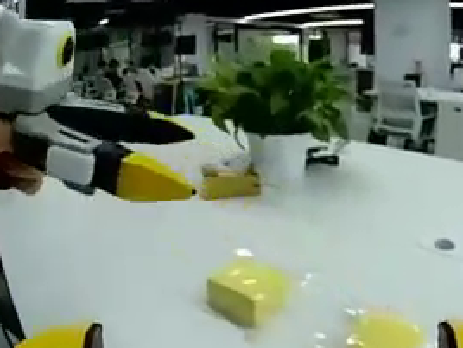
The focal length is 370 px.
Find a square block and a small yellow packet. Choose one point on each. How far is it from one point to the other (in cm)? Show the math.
Square block: pixel (251, 290), depth ≈ 42.0 cm
Small yellow packet: pixel (228, 184), depth ≈ 80.7 cm
Gap in the image plane ≈ 12.9 cm
Depth gap = 80.7 − 42.0 = 38.7 cm
Straight-line distance = √(gap in the image plane² + depth gap²) = √(12.9² + 38.7²) = 40.8 cm
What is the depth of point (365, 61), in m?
5.669
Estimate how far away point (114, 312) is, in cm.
42.4
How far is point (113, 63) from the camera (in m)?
5.399
